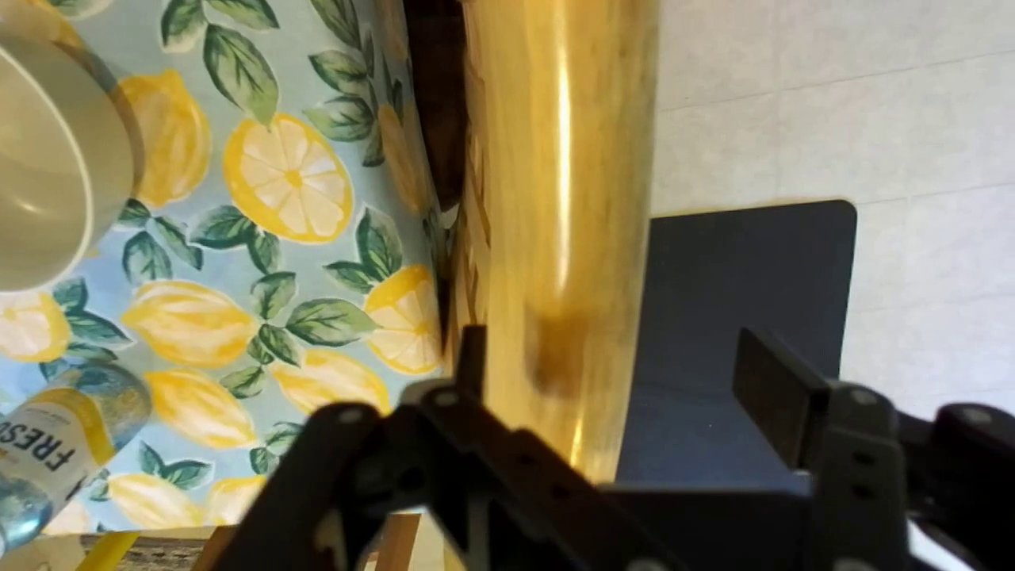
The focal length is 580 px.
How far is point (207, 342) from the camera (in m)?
0.41
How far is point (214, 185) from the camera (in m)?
0.35
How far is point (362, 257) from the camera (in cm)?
36.3
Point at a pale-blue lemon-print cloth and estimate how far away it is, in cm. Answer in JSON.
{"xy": [251, 294], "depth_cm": 38.4}
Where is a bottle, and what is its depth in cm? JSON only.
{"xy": [65, 433], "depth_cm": 36.9}
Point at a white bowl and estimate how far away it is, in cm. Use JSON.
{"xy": [47, 231], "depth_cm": 34.2}
